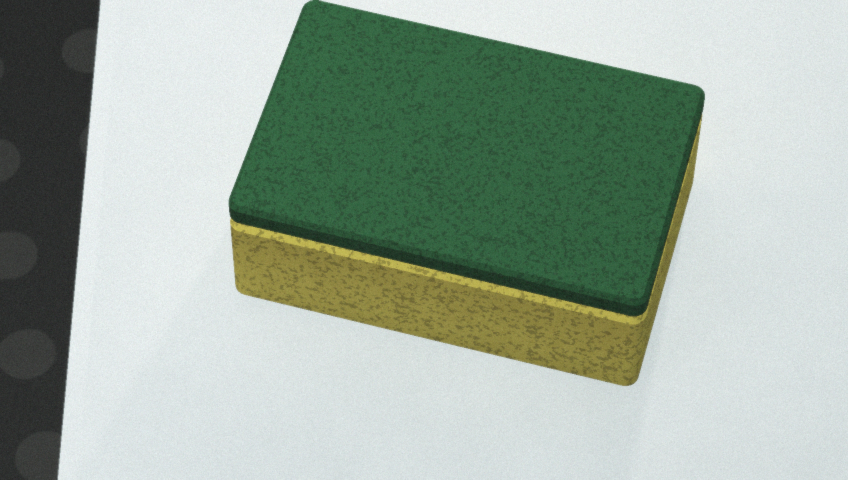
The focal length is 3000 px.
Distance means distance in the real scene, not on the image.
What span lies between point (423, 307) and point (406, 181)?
1.06 inches

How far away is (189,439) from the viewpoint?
61.9 cm

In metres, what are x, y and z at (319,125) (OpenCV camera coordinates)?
(-0.022, -0.024, 0.621)

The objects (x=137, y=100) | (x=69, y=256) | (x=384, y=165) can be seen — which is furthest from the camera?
(x=69, y=256)

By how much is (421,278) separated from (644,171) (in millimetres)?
51

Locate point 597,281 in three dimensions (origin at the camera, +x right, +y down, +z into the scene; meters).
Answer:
(0.035, 0.008, 0.600)

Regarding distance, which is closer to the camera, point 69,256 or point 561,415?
point 561,415

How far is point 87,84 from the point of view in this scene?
128.0 centimetres

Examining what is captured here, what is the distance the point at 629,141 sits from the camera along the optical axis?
0.620 m

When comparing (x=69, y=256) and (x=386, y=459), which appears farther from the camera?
(x=69, y=256)

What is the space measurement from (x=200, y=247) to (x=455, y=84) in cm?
6.7

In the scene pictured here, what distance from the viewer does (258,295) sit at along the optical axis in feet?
2.082

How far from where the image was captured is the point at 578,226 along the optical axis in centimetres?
60.8

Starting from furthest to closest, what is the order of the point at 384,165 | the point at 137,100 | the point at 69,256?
the point at 69,256 → the point at 137,100 → the point at 384,165

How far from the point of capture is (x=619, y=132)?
62.1cm

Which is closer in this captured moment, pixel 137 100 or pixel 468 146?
pixel 468 146

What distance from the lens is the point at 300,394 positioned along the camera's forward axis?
0.625 m

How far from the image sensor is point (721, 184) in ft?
2.150

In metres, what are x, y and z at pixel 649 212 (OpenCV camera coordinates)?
(0.046, -0.006, 0.610)

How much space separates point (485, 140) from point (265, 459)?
0.262 feet

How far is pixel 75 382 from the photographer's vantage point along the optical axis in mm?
626

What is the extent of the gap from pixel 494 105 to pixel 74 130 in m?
0.662

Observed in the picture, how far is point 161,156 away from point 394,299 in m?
0.071
